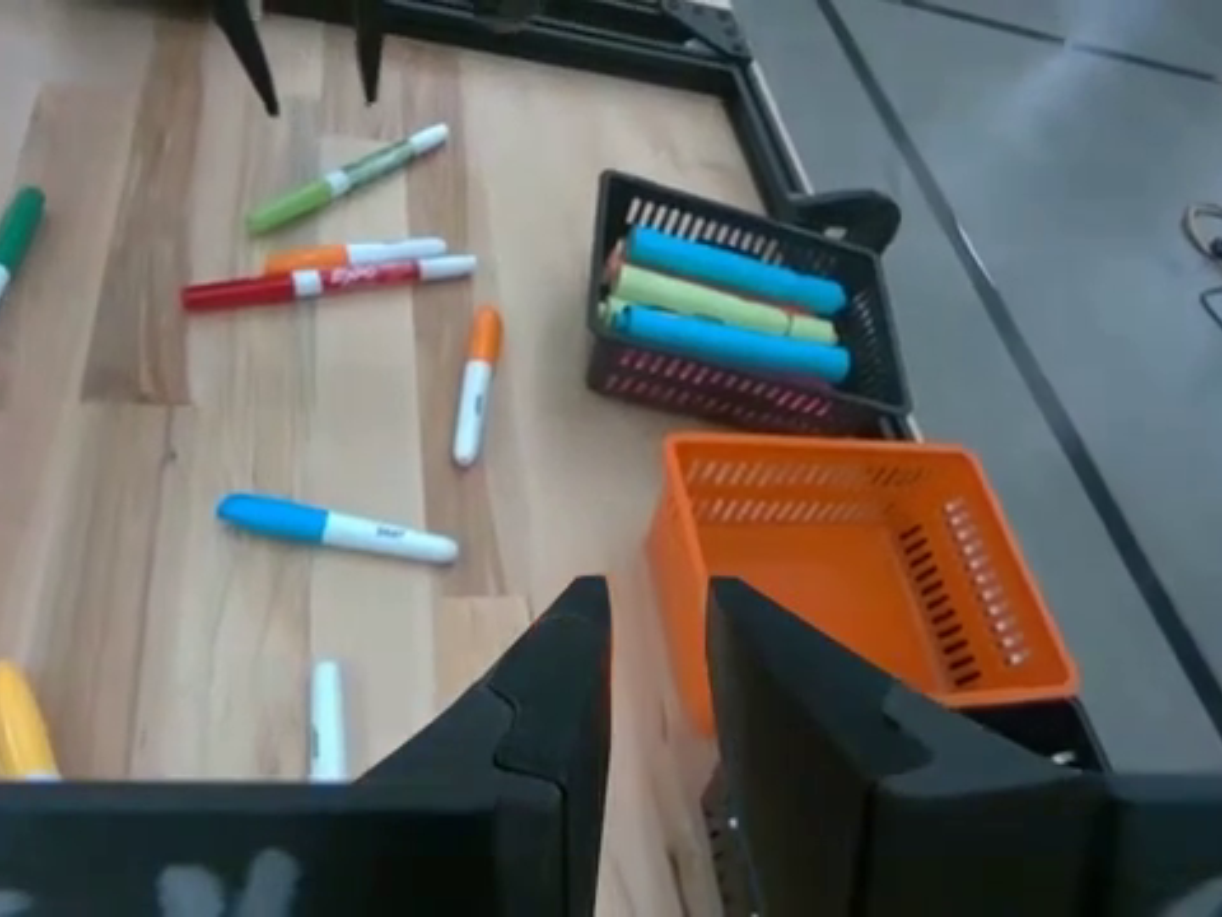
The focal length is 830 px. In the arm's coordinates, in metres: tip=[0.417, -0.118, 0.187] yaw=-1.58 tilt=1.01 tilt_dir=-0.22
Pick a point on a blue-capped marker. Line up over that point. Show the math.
Blue-capped marker: pixel (273, 518)
Where the gripper would land: (409, 855)
Gap right in the image: about -0.065 m
Gap up in the image: about 0.107 m
Image right, in the arm's axes = (cos(yaw), sin(yaw)) = (cos(-1.58), sin(-1.58)) = (-0.009, -1.000)
Image up, in the arm's axes = (-sin(yaw), cos(yaw)) = (1.000, -0.009)
Move = gap right * image right + gap up * image up = -0.065 * (-0.009, -1.000) + 0.107 * (1.000, -0.009) = (0.108, 0.064) m
Target = tip + move = (0.417, -0.118) + (0.108, 0.064) = (0.525, -0.054) m
Distance to move = sqrt(0.108^2 + 0.064^2) = 0.126 m
Lined up already (within 0.02 m)? 0.126 >= 0.02, so no
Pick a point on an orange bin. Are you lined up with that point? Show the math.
Orange bin: pixel (856, 523)
Where the gripper would land: (409, 855)
Gap right in the image: about 0.190 m
Gap up in the image: about 0.153 m
Image right, in the arm's axes = (cos(yaw), sin(yaw)) = (cos(-1.58), sin(-1.58)) = (-0.009, -1.000)
Image up, in the arm's axes = (-sin(yaw), cos(yaw)) = (1.000, -0.009)
Move = gap right * image right + gap up * image up = 0.190 * (-0.009, -1.000) + 0.153 * (1.000, -0.009) = (0.151, -0.191) m
Target = tip + move = (0.417, -0.118) + (0.151, -0.191) = (0.568, -0.309) m
Distance to move = sqrt(0.151^2 + (-0.191)^2) = 0.243 m
Lined up (within 0.02 m)? 0.243 >= 0.02, so no
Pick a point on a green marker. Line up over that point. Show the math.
Green marker: pixel (19, 225)
Where the gripper would land: (409, 855)
Gap right in the image: about -0.192 m
Gap up in the image: about 0.226 m
Image right, in the arm's axes = (cos(yaw), sin(yaw)) = (cos(-1.58), sin(-1.58)) = (-0.009, -1.000)
Image up, in the arm's axes = (-sin(yaw), cos(yaw)) = (1.000, -0.009)
Move = gap right * image right + gap up * image up = -0.192 * (-0.009, -1.000) + 0.226 * (1.000, -0.009) = (0.228, 0.190) m
Target = tip + move = (0.417, -0.118) + (0.228, 0.190) = (0.645, 0.072) m
Distance to move = sqrt(0.228^2 + 0.190^2) = 0.297 m
Lined up already (within 0.02 m)? 0.297 >= 0.02, so no
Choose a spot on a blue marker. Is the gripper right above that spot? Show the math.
Blue marker: pixel (663, 253)
Where the gripper would land: (409, 855)
Gap right in the image: about 0.086 m
Gap up in the image: about 0.275 m
Image right, in the arm's axes = (cos(yaw), sin(yaw)) = (cos(-1.58), sin(-1.58)) = (-0.009, -1.000)
Image up, in the arm's axes = (-sin(yaw), cos(yaw)) = (1.000, -0.009)
Move = gap right * image right + gap up * image up = 0.086 * (-0.009, -1.000) + 0.275 * (1.000, -0.009) = (0.274, -0.088) m
Target = tip + move = (0.417, -0.118) + (0.274, -0.088) = (0.691, -0.206) m
Distance to move = sqrt(0.274^2 + (-0.088)^2) = 0.288 m
Lined up (within 0.02 m)? 0.288 >= 0.02, so no
